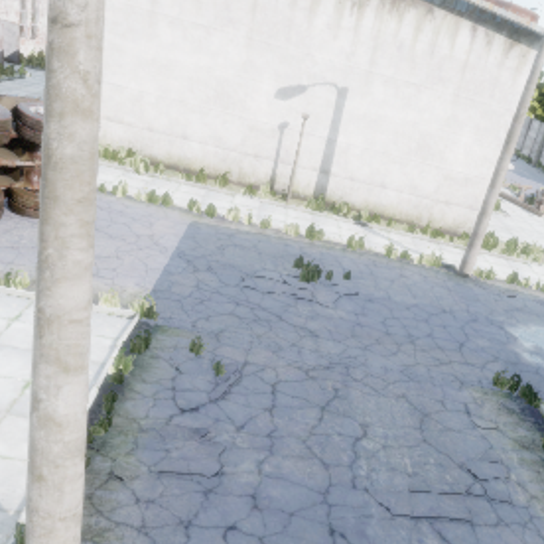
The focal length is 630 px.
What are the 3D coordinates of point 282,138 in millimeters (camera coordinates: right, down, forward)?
(558, -5018, 25961)

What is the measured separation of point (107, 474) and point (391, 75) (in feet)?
66.4

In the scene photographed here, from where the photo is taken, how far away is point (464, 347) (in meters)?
15.7

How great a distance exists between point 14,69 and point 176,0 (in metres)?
18.6

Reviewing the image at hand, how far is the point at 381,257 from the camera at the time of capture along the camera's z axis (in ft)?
71.1

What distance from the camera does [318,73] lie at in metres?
25.1

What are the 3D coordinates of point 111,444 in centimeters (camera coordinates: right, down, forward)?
(-239, 263, 953)

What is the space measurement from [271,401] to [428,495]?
3426 mm

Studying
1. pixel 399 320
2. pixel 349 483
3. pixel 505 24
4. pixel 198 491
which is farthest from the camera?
pixel 505 24

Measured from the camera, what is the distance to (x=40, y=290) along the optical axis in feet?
17.2

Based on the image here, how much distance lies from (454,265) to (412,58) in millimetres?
8116

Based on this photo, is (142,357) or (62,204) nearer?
(62,204)

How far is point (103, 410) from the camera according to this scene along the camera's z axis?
407 inches

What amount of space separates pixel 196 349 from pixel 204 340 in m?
0.85

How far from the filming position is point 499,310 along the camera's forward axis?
19.1 m

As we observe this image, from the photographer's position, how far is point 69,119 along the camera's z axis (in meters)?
4.77

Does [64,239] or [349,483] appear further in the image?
[349,483]

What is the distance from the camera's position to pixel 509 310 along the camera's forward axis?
1930 cm

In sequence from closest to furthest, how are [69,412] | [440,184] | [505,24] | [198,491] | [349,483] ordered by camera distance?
[69,412]
[198,491]
[349,483]
[505,24]
[440,184]

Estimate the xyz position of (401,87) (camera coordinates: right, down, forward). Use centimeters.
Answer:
(504, -686, 2510)

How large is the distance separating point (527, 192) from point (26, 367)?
40334 mm

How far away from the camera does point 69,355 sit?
17.7 feet

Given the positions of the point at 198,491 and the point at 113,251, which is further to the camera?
the point at 113,251
